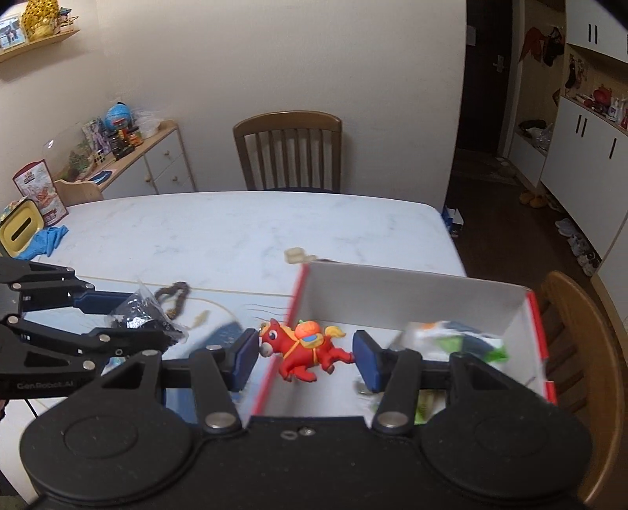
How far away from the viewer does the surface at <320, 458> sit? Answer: approximately 4.7 centimetres
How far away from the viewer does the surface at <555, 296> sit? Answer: approximately 41.1 centimetres
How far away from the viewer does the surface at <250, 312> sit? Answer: approximately 43.0 centimetres
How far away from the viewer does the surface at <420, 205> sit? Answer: approximately 59.4 centimetres
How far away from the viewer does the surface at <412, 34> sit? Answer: approximately 82.0 centimetres
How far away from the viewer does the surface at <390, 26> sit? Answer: approximately 81.2 centimetres
